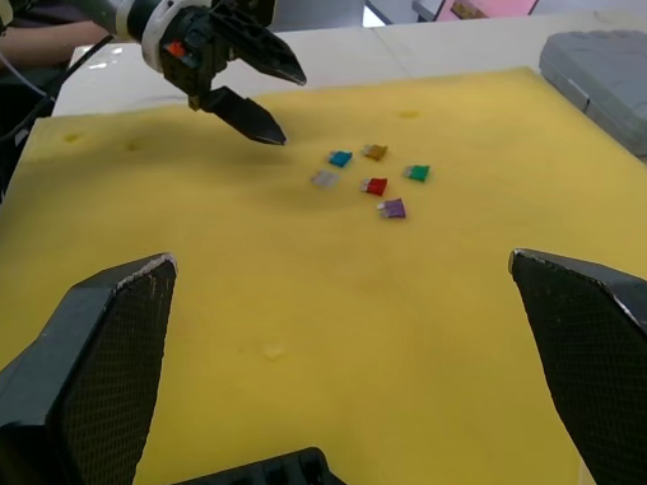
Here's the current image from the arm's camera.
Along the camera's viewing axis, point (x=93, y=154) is 42.6 centimetres out.
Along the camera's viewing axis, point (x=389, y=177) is 41.3 centimetres out.
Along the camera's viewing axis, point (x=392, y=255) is 34.6 centimetres out.
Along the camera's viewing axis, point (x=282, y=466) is 21.5 centimetres out.
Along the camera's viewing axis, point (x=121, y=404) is 7.3 centimetres out.
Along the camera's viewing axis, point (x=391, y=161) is 43.1 centimetres out.
